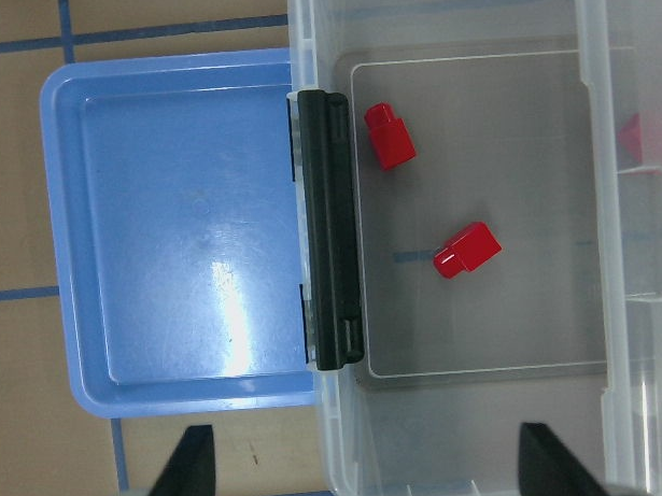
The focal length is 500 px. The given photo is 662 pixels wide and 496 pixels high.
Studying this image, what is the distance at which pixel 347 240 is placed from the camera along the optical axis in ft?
1.069

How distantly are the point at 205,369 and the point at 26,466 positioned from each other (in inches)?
8.38

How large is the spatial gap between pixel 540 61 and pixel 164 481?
492 millimetres

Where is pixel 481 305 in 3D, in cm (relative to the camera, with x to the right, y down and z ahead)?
(15.0, 5.7, 49.5)

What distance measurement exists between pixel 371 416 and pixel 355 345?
0.189 m

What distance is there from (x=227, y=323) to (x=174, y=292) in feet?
0.199

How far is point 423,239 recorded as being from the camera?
49.0 cm

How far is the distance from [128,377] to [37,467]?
0.450 feet

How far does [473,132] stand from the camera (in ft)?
1.580

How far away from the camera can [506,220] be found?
0.488 meters

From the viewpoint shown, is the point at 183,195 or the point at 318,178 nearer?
the point at 318,178

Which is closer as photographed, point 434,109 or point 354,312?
point 354,312

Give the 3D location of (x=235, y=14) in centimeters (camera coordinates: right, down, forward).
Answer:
(-9.2, -22.3, 47.5)

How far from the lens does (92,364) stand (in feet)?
1.596

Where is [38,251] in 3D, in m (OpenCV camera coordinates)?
(-0.290, 0.003, 0.493)

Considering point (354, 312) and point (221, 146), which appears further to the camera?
point (221, 146)

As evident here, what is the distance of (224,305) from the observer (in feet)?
1.628

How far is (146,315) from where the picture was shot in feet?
1.631

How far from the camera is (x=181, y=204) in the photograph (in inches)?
19.25

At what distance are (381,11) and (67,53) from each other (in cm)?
30.5

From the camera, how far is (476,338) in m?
0.498
